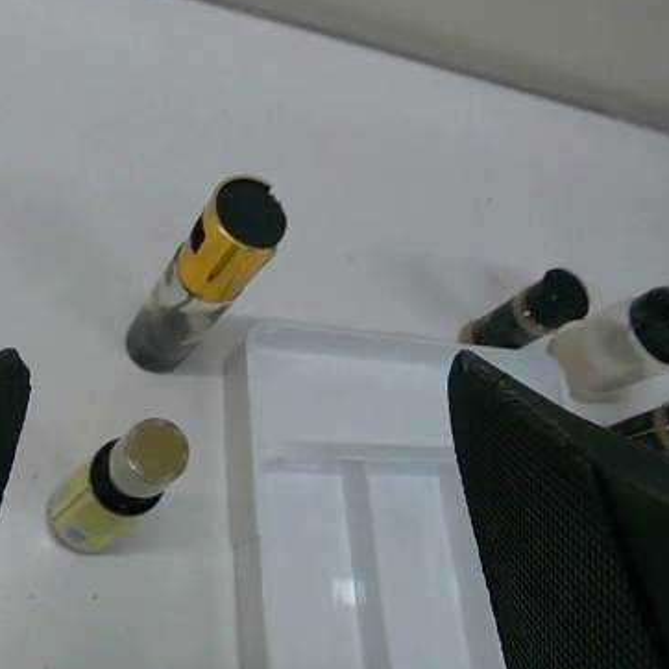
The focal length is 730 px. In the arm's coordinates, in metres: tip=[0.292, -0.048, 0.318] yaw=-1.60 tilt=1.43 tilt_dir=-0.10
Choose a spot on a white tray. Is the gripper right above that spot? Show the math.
White tray: at (363, 596)
Going straight down, the gripper lands at: (25, 569)
Gap right in the image: about 0.208 m
Gap up in the image: about -0.002 m
Image right, in the arm's axes = (cos(yaw), sin(yaw)) = (cos(-1.60), sin(-1.60)) = (-0.029, -1.000)
Image up, in the arm's axes = (-sin(yaw), cos(yaw)) = (1.000, -0.029)
Move = gap right * image right + gap up * image up = 0.208 * (-0.029, -1.000) + (-0.002) * (1.000, -0.029) = (-0.008, -0.208) m
Goal = tip + move = (0.292, -0.048) + (-0.008, -0.208) = (0.284, -0.256) m
Length of the move = sqrt((-0.008)^2 + (-0.208)^2) = 0.208 m
Lined up (within 0.02 m)? 0.208 >= 0.02, so no
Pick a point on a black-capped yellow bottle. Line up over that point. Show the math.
Black-capped yellow bottle: at (235, 235)
Going straight down, the gripper lands at: (25, 569)
Gap right in the image: about 0.050 m
Gap up in the image: about 0.126 m
Image right, in the arm's axes = (cos(yaw), sin(yaw)) = (cos(-1.60), sin(-1.60)) = (-0.029, -1.000)
Image up, in the arm's axes = (-sin(yaw), cos(yaw)) = (1.000, -0.029)
Move = gap right * image right + gap up * image up = 0.050 * (-0.029, -1.000) + 0.126 * (1.000, -0.029) = (0.125, -0.054) m
Goal = tip + move = (0.292, -0.048) + (0.125, -0.054) = (0.417, -0.102) m
Length of the move = sqrt(0.125^2 + (-0.054)^2) = 0.136 m
Already lined up (within 0.02 m)? 0.136 >= 0.02, so no
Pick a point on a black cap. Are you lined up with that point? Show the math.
Black cap: at (555, 300)
Going straight down, the gripper lands at: (25, 569)
Gap right in the image: about 0.318 m
Gap up in the image: about 0.185 m
Image right, in the arm's axes = (cos(yaw), sin(yaw)) = (cos(-1.60), sin(-1.60)) = (-0.029, -1.000)
Image up, in the arm's axes = (-sin(yaw), cos(yaw)) = (1.000, -0.029)
Move = gap right * image right + gap up * image up = 0.318 * (-0.029, -1.000) + 0.185 * (1.000, -0.029) = (0.176, -0.323) m
Goal = tip + move = (0.292, -0.048) + (0.176, -0.323) = (0.468, -0.371) m
Length of the move = sqrt(0.176^2 + (-0.323)^2) = 0.368 m
Lined up (within 0.02 m)? 0.368 >= 0.02, so no
